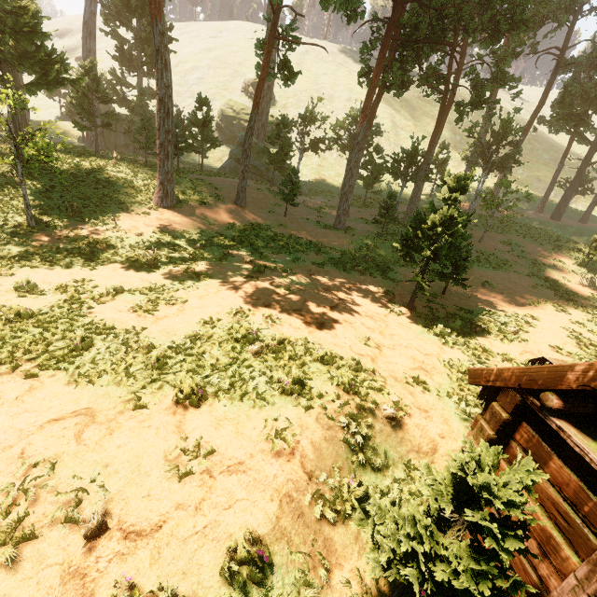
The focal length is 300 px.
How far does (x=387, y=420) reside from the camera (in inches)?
281

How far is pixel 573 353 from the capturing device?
12508 millimetres

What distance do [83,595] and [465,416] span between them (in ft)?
27.4

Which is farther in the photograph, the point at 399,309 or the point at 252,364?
the point at 399,309

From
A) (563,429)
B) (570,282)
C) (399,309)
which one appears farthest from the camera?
(570,282)

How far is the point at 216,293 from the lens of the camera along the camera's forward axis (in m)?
11.3

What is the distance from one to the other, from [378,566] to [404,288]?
14.8 meters

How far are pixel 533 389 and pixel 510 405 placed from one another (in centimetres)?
47

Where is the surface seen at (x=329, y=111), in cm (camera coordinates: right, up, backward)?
(541, 3239, -5169)

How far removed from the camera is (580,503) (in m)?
3.44

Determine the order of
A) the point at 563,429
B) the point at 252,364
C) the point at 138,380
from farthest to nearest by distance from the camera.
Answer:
the point at 252,364 → the point at 138,380 → the point at 563,429

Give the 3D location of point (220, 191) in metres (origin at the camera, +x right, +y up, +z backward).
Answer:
(-5.96, 8.17, -22.84)

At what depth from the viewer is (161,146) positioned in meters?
17.0

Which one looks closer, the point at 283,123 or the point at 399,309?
the point at 399,309

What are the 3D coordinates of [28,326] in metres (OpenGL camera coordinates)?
(-7.03, -0.72, -7.77)

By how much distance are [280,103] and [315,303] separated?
5159cm

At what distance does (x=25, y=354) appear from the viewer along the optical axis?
22.4 ft

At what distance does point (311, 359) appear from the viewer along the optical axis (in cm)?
825

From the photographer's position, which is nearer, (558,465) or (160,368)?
(558,465)

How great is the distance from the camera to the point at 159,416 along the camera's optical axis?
589 cm

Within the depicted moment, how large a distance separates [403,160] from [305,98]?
3268cm

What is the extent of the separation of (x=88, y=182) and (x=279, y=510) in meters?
20.3

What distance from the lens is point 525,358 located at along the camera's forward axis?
11805 mm
